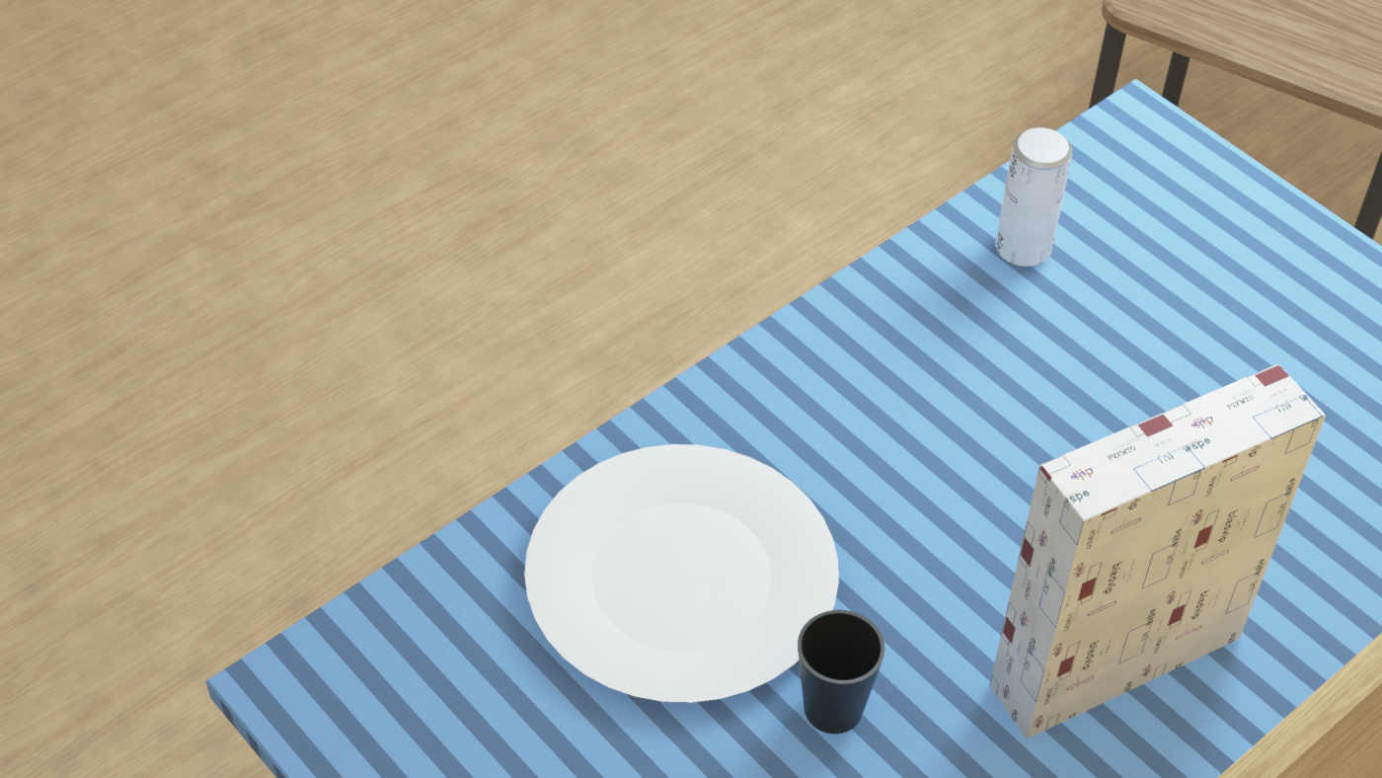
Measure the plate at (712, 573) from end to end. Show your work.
True size ≈ 25.5 cm
Edges: (525, 573), (837, 573)
Apparent size = 837 − 525 = 312 px
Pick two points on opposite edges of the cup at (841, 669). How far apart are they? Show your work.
True size ≈ 9.7 cm
Edges: (841, 610), (841, 733)
Apparent size = 733 − 610 = 123 px
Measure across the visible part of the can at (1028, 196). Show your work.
True size ≈ 5.2 cm
Edges: (1004, 191), (1061, 203)
Apparent size = √((1061 − 1004)² + (203 − 191)²) = 58 px
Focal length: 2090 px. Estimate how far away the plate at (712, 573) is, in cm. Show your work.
Distance from the camera = focal length × true size ÷ apparent size = 2090 × 25.5 ÷ 312 = 170.8 cm
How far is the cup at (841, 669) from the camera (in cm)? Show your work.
Distance from the camera = focal length × true size ÷ apparent size = 2090 × 9.7 ÷ 123 = 164.8 cm
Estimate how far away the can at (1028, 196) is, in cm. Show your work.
Distance from the camera = focal length × true size ÷ apparent size = 2090 × 5.2 ÷ 58 = 187.4 cm
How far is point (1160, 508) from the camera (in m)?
1.452
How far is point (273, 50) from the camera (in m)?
3.297
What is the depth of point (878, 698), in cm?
165.1
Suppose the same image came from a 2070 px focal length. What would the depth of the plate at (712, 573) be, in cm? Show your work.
Distance from the camera = focal length × true size ÷ apparent size = 2070 × 25.5 ÷ 312 = 169.2 cm
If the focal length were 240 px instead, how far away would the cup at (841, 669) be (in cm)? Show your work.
Distance from the camera = focal length × true size ÷ apparent size = 240 × 9.7 ÷ 123 = 18.9 cm
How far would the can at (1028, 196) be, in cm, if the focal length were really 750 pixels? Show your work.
Distance from the camera = focal length × true size ÷ apparent size = 750 × 5.2 ÷ 58 = 67.2 cm
